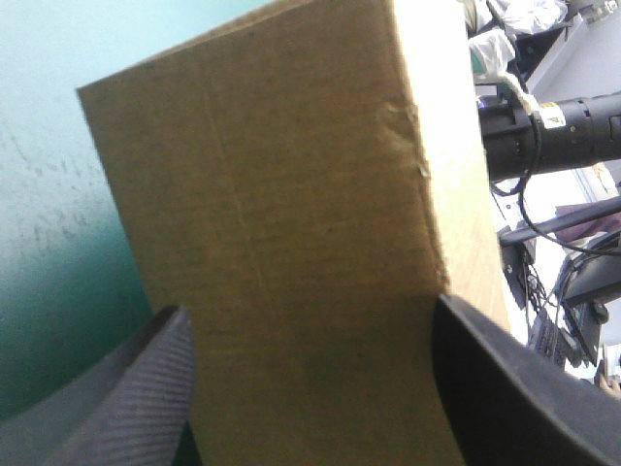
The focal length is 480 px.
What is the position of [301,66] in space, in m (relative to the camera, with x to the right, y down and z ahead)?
(-0.001, -0.033, 0.110)

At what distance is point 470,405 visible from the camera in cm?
9.7

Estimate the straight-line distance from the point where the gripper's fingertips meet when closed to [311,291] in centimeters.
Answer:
1.2

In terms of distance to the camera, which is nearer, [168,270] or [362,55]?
[362,55]

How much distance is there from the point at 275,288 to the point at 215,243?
0.020 metres

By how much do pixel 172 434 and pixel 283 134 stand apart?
7.1cm

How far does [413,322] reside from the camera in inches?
4.75

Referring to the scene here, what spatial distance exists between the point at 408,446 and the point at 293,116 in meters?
0.093

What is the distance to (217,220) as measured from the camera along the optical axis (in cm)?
12.9

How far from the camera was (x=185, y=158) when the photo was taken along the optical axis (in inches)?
4.95

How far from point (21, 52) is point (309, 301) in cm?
21.7

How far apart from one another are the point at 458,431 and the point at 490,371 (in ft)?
0.085

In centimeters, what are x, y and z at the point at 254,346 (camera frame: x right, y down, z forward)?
(-1.5, 3.9, 13.7)

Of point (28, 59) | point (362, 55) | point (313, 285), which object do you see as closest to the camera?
point (362, 55)

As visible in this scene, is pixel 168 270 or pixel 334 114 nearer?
pixel 334 114

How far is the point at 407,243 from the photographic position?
11.5cm

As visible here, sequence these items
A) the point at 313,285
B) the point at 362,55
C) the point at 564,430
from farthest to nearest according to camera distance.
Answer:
the point at 313,285 → the point at 362,55 → the point at 564,430

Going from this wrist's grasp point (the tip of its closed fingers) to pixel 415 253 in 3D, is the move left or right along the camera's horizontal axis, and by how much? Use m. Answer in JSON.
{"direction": "right", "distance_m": 0.025}

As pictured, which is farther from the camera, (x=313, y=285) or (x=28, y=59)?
(x=28, y=59)

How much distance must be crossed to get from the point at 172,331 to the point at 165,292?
0.040m

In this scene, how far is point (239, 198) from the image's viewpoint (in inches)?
4.91

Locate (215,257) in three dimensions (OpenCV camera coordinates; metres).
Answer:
(-0.025, 0.013, 0.132)

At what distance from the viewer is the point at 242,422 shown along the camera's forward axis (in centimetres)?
14.7

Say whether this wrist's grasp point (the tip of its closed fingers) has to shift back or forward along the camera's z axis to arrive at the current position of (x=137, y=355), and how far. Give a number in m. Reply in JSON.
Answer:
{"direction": "back", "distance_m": 0.030}

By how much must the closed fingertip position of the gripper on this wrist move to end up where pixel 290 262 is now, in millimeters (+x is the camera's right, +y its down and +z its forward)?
(-6, -17, 6)

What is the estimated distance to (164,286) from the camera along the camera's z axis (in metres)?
0.140

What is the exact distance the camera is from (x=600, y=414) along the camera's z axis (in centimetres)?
6.8
